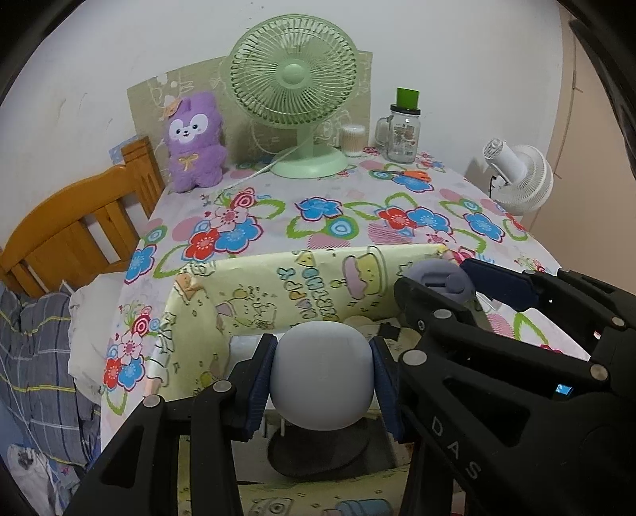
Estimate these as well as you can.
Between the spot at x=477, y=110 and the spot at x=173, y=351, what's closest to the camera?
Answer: The spot at x=173, y=351
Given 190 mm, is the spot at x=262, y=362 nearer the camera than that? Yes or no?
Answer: Yes
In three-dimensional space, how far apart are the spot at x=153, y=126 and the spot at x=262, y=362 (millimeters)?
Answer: 608 mm
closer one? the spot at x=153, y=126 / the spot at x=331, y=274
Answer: The spot at x=331, y=274
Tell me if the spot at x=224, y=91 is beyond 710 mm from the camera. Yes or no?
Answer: No
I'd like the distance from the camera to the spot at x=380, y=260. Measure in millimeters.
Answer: 164 mm
